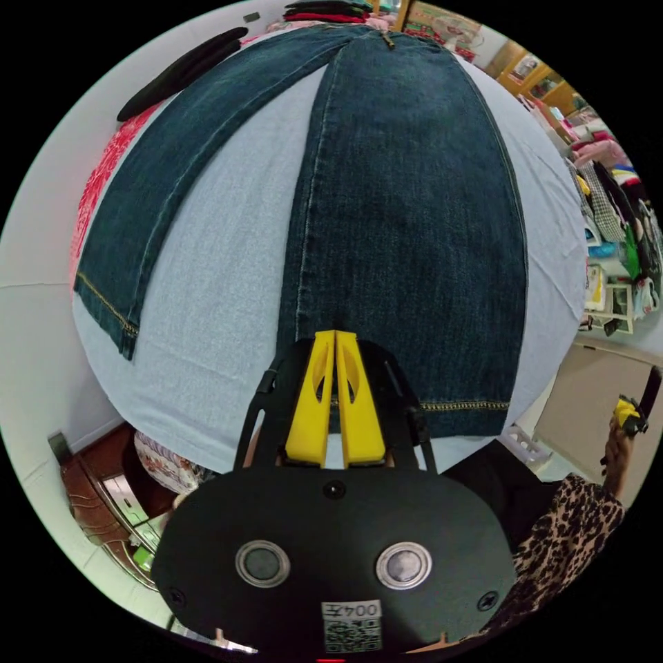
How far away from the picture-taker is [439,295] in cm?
21.8

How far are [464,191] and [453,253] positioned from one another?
0.11 meters

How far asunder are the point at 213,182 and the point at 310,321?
26.0 centimetres

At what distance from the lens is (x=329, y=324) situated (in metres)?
0.22

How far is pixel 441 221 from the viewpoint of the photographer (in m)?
0.20

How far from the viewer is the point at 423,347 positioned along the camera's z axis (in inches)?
8.91

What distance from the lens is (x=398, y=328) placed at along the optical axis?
22.4cm

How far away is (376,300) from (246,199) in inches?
8.59

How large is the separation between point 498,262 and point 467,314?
0.329ft

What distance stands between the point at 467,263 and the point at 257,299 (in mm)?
276

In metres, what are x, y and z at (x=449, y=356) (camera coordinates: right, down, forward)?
(0.150, 0.023, 0.227)

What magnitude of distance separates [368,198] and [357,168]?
49 millimetres

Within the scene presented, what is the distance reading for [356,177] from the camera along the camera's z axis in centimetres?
19.5

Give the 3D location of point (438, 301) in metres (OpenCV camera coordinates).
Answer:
(0.129, -0.046, 0.219)

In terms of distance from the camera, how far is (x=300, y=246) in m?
0.21

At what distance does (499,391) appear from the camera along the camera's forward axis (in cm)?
23.0

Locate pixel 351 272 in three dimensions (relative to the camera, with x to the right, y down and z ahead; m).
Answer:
(0.019, -0.076, 0.214)

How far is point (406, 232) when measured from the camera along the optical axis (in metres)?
0.21
